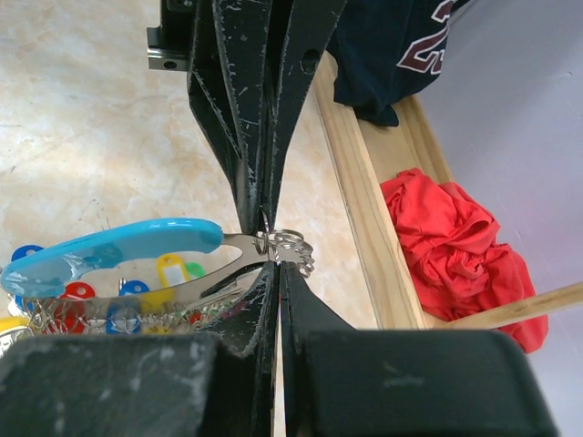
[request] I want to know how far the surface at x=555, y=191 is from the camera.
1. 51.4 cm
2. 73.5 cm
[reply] 1
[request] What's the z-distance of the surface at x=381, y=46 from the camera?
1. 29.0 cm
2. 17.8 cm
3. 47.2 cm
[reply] 3
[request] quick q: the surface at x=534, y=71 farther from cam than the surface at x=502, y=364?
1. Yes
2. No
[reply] 1
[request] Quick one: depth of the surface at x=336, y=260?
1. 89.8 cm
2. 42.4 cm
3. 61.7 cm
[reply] 2
